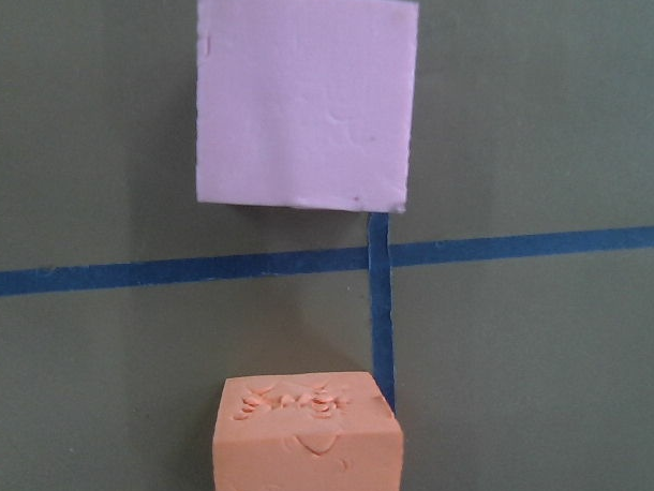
Prompt: For this image, determine the depth of the pink block at (x=305, y=98). (in centimetres) Just the number.
Response: 14.5

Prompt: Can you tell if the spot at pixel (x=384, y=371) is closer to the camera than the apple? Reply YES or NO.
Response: apple not visible

Prompt: Tell which is farther away: the spot at pixel (x=578, y=17) or the orange block.
Response: spot at pixel (x=578, y=17)

Prompt: what depth is the spot at pixel (x=298, y=268) at
(in centimetres) Just the number.
Response: 21.0

